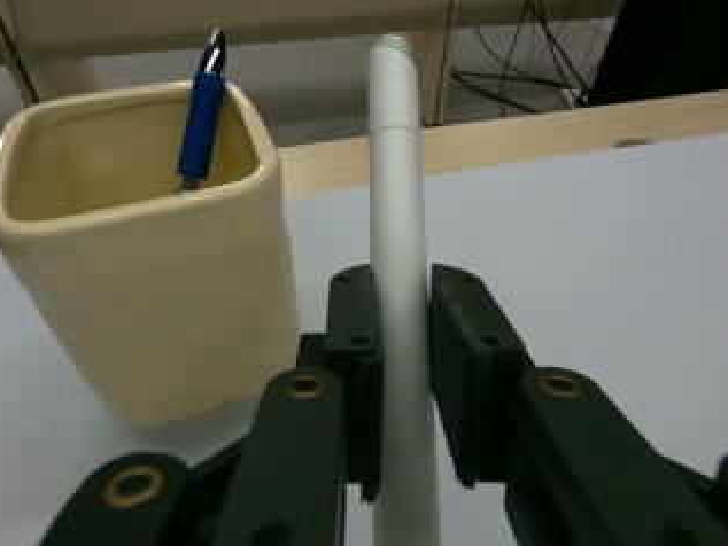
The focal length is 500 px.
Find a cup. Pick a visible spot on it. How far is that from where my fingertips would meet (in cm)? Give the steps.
Where the fingertips would meet: at (402, 306), depth ≈ 11.4 cm
Cup: at (152, 267), depth ≈ 14.7 cm
Forward = object depth − fingertip depth = 14.7 − 11.4 = 3.3 cm
Right of the fingertips ≈ -7.1 cm
Down from the fingertips ≈ -0.9 cm
Distance = √(forward² + right² + down²) = √(3.3² + (-7.1)² + (-0.9)²) = 7.9 cm
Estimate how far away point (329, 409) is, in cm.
6.6
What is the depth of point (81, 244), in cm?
13.5
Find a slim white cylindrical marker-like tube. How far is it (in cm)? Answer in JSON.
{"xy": [405, 505], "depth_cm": 8.9}
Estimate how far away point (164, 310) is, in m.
0.16
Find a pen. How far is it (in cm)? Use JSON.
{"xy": [210, 83], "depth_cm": 17.9}
